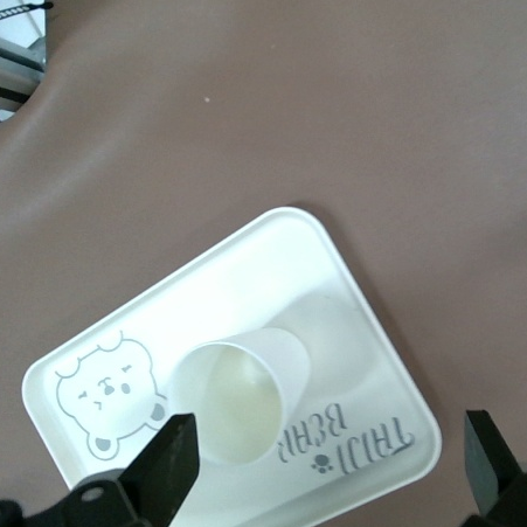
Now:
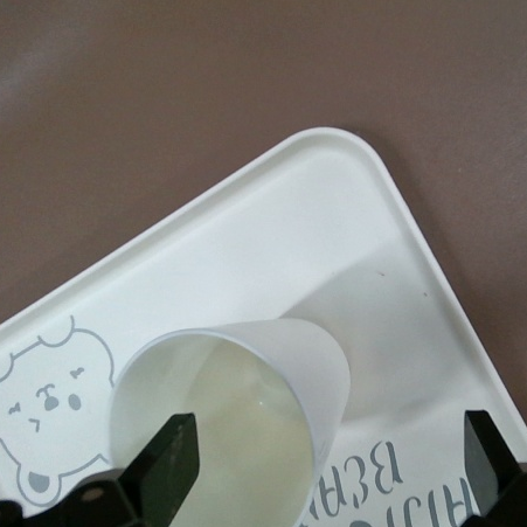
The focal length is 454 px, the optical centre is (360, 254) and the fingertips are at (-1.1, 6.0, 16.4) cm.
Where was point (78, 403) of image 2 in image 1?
[128, 389]
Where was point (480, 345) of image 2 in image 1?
[388, 341]
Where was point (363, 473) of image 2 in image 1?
[322, 424]
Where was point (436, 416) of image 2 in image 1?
[365, 385]
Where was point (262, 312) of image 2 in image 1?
[251, 325]
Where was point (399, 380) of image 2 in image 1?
[341, 364]
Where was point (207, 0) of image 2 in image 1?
[204, 116]
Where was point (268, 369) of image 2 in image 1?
[257, 362]
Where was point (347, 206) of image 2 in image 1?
[303, 255]
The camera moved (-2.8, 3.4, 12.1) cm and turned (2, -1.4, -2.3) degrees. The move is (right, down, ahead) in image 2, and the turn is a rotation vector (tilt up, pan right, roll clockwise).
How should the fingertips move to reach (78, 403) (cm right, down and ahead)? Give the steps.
Match in image 1: (128, 389)
Lens distortion: small
Corrected for the turn = (128, 389) rotated by (-2, 1.4, 2.3) degrees = (134, 395)
Disparity in x = 134 - 78 = 56 px
Pixels from centre = 134 - 360 = -226 px
Depth = (focal length · move right - pixels from centre · move ahead) / disparity = (454 · (-2.8) - (-226) · 12.1) / 56 = (-1271.2 - (-2734.6)) / 56 = 1463.4 / 56 = 26.1 cm
Right of the camera ≈ -16.4 cm
Down from the camera ≈ 8.7 cm
Offset = (right, down, depth) - fingertips = (-16.4, 8.7, 26.1) - (-1.1, 6.0, 16.4) = (-15.3, 2.7, 9.7) cm
Between the fingers? no
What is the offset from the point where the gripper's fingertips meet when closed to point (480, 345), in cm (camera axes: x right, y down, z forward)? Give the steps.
Match in image 1: (388, 341)
Lens distortion: small
Corrected for the turn = (388, 341) rotated by (-2, 1.4, 2.3) degrees = (396, 359)
Disparity in x = 396 - 480 = -84 px
Pixels from centre = 396 - 360 = 36 px
Depth = (focal length · move right - pixels from centre · move ahead) / disparity = (454 · (-2.8) - 36 · 12.1) / (-84) = (-1271.2 - 435.6) / (-84) = -1706.8 / (-84) = 20.3 cm
Right of the camera = (x - centre x) · depth / focal length = (480 - 360) · 20.3 / 454 = 5.4 cm
Down from the camera = (y - centre y) · depth / focal length = (345 - 254) · 20.3 / 454 = 4.1 cm
Offset = (right, down, depth) - fingertips = (5.4, 4.1, 20.3) - (-1.1, 6.0, 16.4) = (6.5, -1.9, 3.9) cm
Between the fingers? no
